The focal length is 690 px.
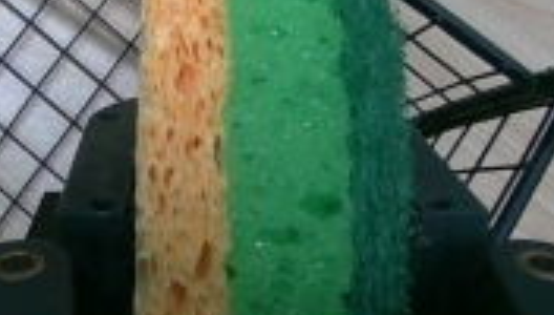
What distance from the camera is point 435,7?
0.12 m

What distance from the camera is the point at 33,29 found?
0.568 ft

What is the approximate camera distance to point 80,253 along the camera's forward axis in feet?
0.24

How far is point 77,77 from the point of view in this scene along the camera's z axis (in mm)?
174

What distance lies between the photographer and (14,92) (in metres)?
0.17

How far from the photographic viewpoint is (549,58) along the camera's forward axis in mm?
208

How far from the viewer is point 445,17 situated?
0.385ft

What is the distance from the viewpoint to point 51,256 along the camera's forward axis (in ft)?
0.23
